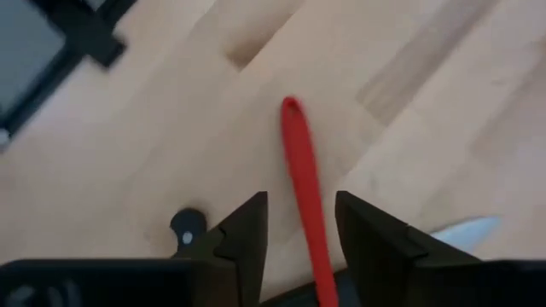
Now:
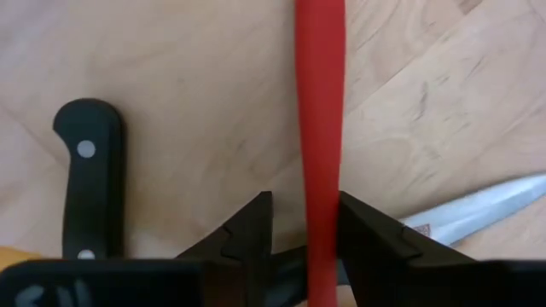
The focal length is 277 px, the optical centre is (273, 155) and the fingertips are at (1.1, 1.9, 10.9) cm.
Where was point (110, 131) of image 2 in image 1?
[200, 225]
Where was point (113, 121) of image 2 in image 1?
[201, 220]
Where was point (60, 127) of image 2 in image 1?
[173, 225]
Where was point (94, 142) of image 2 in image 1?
[191, 233]
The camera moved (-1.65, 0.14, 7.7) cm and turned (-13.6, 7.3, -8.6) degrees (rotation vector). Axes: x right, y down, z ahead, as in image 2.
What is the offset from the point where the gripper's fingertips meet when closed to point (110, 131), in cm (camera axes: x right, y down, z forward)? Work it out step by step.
Match in image 1: (200, 225)
Lens distortion: small
Corrected for the turn = (200, 225) rotated by (13.6, -7.3, 8.6) degrees = (158, 145)
Parallax in x = 158 - 110 = 48 px
Pixels from centre = 158 - 273 = -115 px
Depth = (focal length * move right - pixels from centre * move ahead) / parallax = (277 * (-1.65) - (-115) * 7.7) / 48 = (-457.05 - (-885.5)) / 48 = 428.45 / 48 = 8.9 cm
Right of the camera = (x - centre x) * depth / focal length = (110 - 273) * 8.9 / 277 = -5.2 cm
Down from the camera = (y - centre y) * depth / focal length = (131 - 155) * 8.9 / 277 = -0.8 cm
From the fingertips = (right, down, depth) - fingertips = (-5.2, -0.8, 8.9) - (1.1, 1.9, 10.9) = (-6.3, -2.7, -2.0) cm
If I closed now, would that point be between the fingertips? no
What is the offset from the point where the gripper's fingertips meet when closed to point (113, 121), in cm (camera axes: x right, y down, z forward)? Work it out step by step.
Match in image 1: (201, 220)
Lens distortion: small
Corrected for the turn = (201, 220) rotated by (13.6, -7.3, 8.6) degrees = (160, 140)
Parallax in x = 160 - 113 = 47 px
Pixels from centre = 160 - 273 = -113 px
Depth = (focal length * move right - pixels from centre * move ahead) / parallax = (277 * (-1.65) - (-113) * 7.7) / 47 = (-457.05 - (-870.1)) / 47 = 413.05 / 47 = 8.8 cm
Right of the camera = (x - centre x) * depth / focal length = (113 - 273) * 8.8 / 277 = -5.1 cm
Down from the camera = (y - centre y) * depth / focal length = (121 - 155) * 8.8 / 277 = -1.1 cm
From the fingertips = (right, down, depth) - fingertips = (-5.1, -1.1, 8.8) - (1.1, 1.9, 10.9) = (-6.2, -3.0, -2.1) cm
If I closed now, would that point be between the fingertips? no
